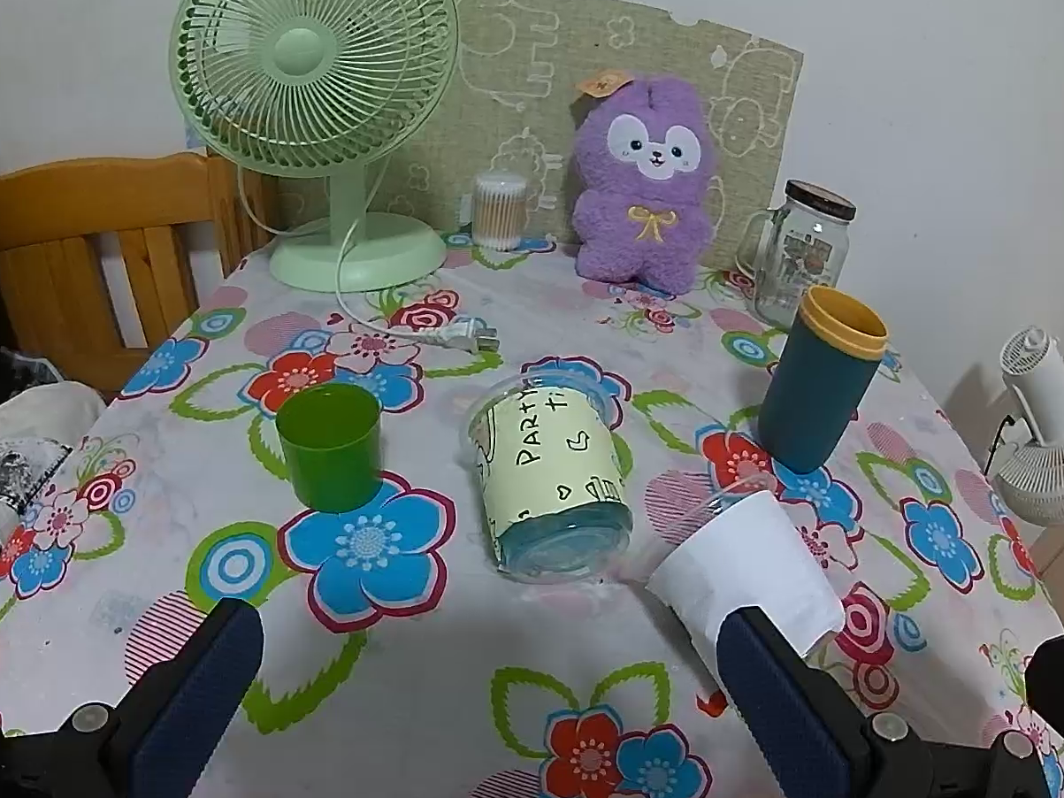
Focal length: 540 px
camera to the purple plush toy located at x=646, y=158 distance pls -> 43.6 centimetres
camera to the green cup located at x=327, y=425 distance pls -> 28.0 centimetres
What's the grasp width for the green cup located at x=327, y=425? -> 4.7 centimetres
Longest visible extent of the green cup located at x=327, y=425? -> 6.7 centimetres
